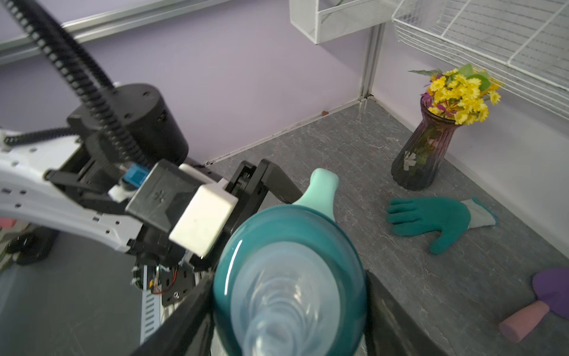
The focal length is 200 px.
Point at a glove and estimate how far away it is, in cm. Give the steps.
Position in the image: (418, 215)
Edge pixels: (441, 197), (441, 252)
Apparent size = 252 - 197 = 55 px
Real size ~ 12.5 cm
Depth = focal length * real size / apparent size = 200 * 12.5 / 55 = 45.5 cm
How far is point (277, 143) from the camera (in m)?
0.679
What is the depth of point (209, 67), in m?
0.528
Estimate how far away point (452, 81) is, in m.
0.357
